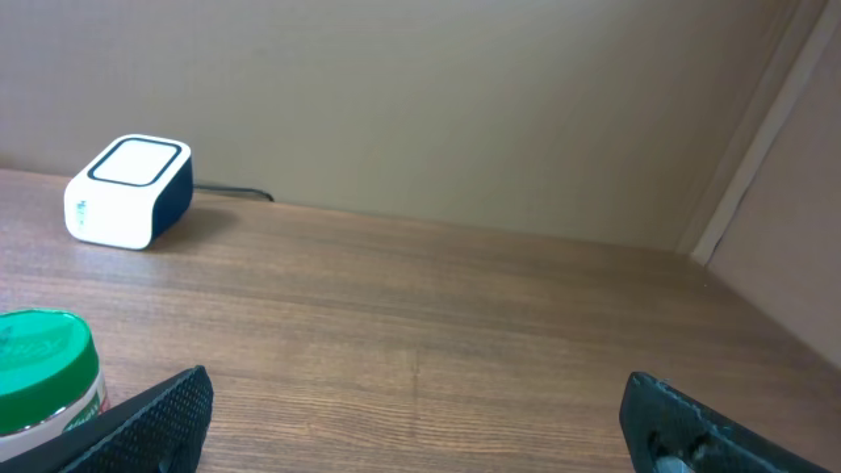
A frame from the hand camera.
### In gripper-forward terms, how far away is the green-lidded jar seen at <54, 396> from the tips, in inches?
I'd say 3.2 inches.

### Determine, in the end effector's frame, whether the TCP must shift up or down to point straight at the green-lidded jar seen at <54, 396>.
You'd move down.

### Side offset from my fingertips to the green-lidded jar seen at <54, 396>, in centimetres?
My estimate is 17.5 centimetres to the left.

